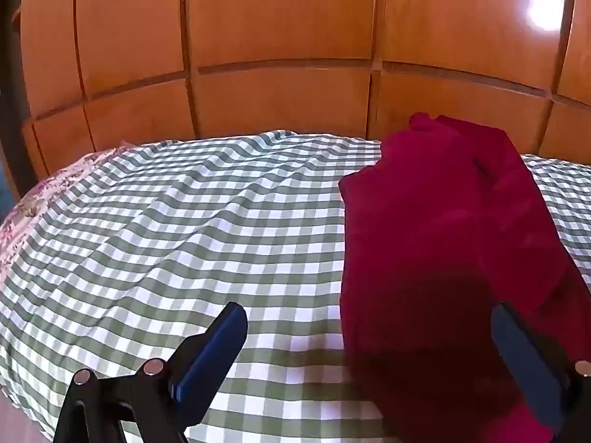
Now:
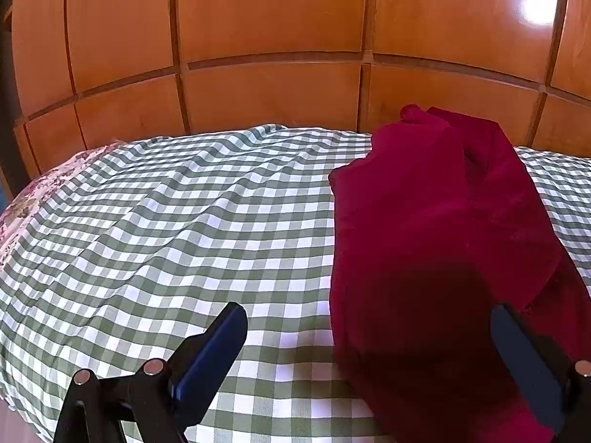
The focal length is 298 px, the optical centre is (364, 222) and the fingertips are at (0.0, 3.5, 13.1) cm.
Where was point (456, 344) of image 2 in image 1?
[462, 348]
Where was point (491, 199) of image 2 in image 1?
[499, 206]
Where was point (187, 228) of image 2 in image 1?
[198, 232]
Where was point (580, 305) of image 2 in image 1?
[584, 310]
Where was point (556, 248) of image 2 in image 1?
[561, 255]
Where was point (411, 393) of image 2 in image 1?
[419, 395]
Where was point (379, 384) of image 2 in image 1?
[387, 385]
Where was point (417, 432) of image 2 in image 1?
[424, 433]
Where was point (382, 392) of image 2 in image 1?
[391, 393]
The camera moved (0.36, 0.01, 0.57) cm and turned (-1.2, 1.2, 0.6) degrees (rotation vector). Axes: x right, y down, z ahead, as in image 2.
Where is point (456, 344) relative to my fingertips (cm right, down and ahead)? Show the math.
Match in image 1: (462, 348)
Lens distortion: too large to triangulate
Depth by eye ≈ 16.0 cm
Right of the camera ≈ 5.5 cm
Down from the camera ≈ 7.2 cm
From the fingertips = (right, down, depth) - fingertips = (5.5, 7.2, 16.0) - (0.0, 3.5, 13.1) = (5.5, 3.7, 2.9) cm
Is that point where the fingertips would close? no
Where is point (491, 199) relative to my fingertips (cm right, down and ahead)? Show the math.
Match in image 1: (499, 206)
Lens distortion: small
Corrected for the turn = (499, 206) rotated by (1.2, -1.2, -0.6) degrees = (492, 199)
Disparity in x = 492 - 491 = 1 px, too small to triangulate
Depth by eye ≈ 22.1 cm
Right of the camera ≈ 10.1 cm
Down from the camera ≈ -1.8 cm
From the fingertips = (right, down, depth) - fingertips = (10.1, -1.8, 22.1) - (0.0, 3.5, 13.1) = (10.1, -5.3, 9.0) cm
Is that point where the fingertips would close? no
